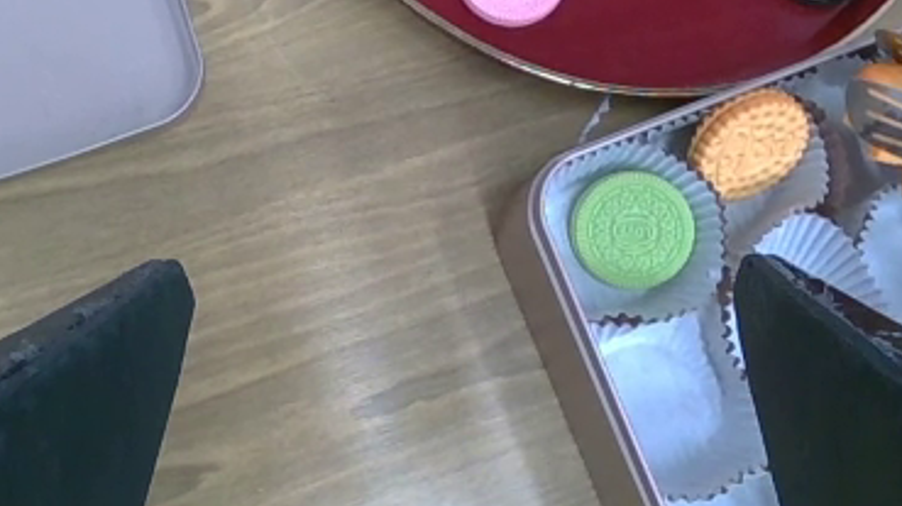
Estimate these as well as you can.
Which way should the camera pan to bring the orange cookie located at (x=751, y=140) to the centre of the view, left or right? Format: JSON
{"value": "right"}
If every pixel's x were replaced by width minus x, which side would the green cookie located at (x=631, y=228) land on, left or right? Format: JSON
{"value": "left"}
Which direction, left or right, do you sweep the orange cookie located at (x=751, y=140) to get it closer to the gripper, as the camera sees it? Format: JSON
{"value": "left"}
